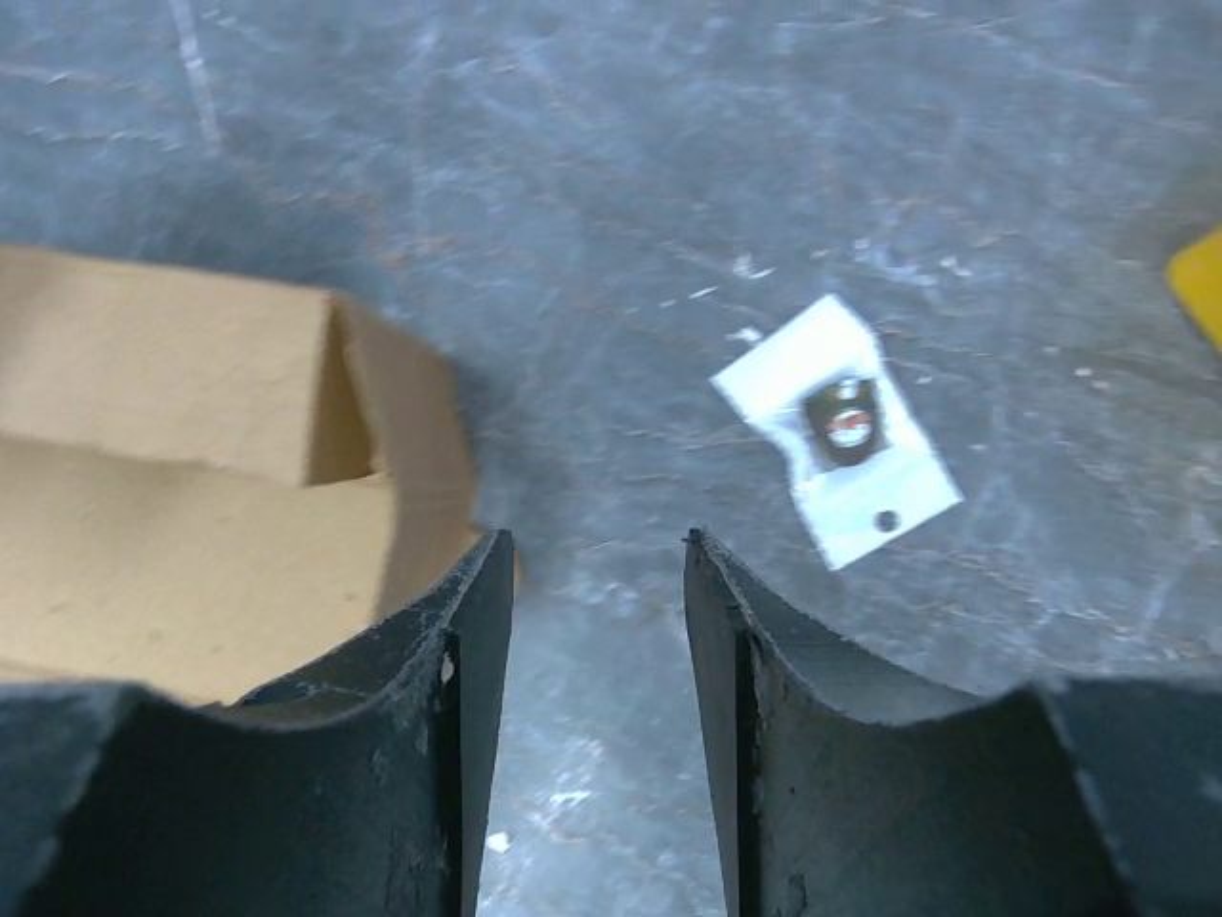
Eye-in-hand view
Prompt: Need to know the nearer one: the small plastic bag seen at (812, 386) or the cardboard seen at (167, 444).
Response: cardboard

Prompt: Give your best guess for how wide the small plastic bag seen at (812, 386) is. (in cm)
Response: 4.5

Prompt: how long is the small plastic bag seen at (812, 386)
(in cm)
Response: 8.3

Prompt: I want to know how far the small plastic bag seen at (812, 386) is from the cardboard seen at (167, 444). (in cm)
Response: 19.4

